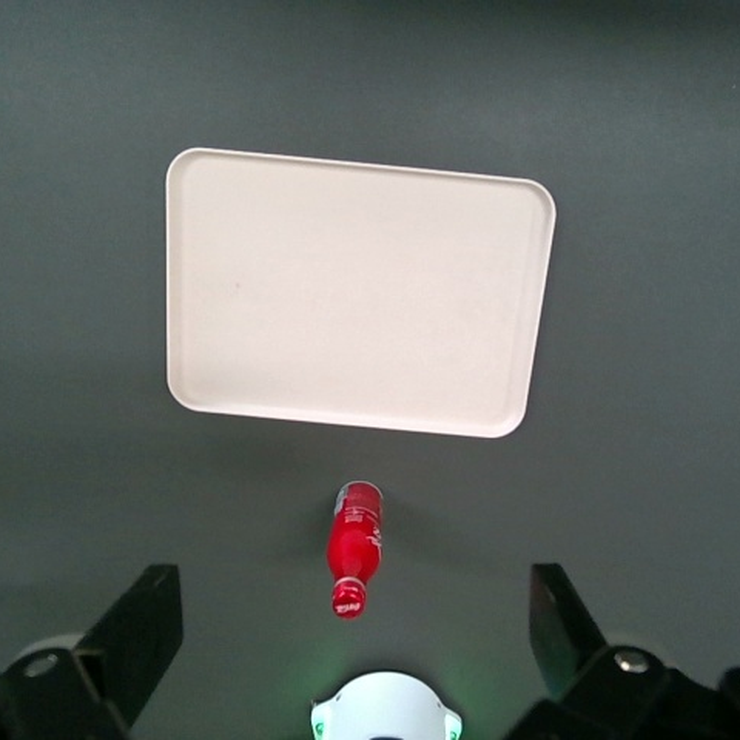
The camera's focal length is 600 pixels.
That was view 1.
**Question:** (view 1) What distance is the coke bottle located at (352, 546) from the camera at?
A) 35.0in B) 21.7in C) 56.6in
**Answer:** B

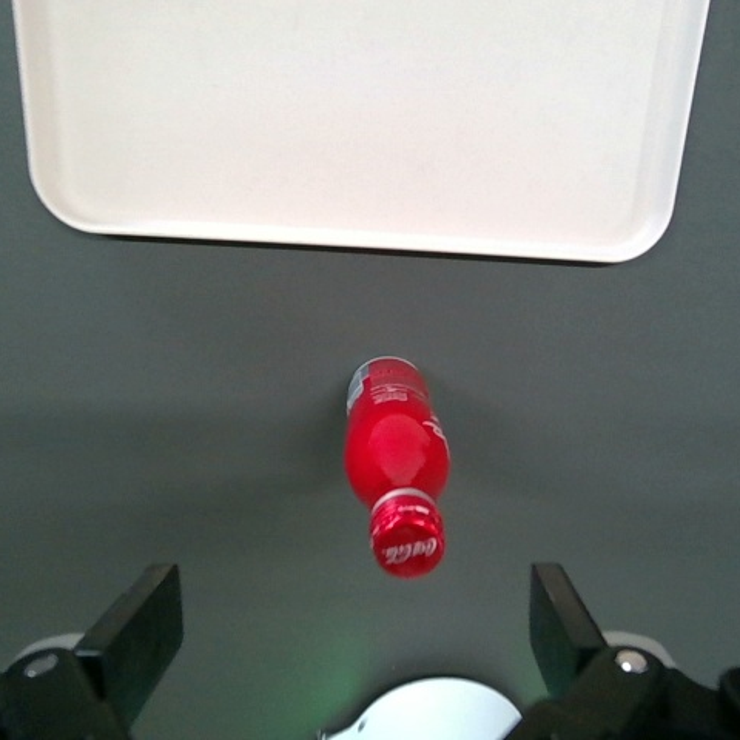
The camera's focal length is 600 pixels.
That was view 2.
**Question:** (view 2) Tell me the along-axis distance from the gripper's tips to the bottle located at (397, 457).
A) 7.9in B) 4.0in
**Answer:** B

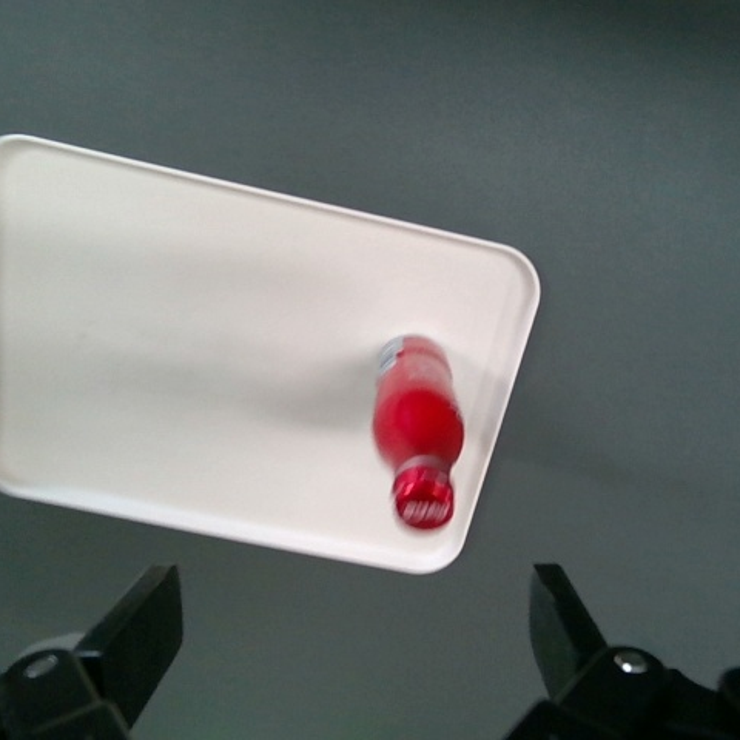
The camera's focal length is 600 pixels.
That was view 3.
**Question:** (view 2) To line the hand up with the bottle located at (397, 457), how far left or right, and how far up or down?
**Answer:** right 0.5in / up 0.1in

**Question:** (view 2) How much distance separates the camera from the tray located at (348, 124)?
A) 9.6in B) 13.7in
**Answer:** B

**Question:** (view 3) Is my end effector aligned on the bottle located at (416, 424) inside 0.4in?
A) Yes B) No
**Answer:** B

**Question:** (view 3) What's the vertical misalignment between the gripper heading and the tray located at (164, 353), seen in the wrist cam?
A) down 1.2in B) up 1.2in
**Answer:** B

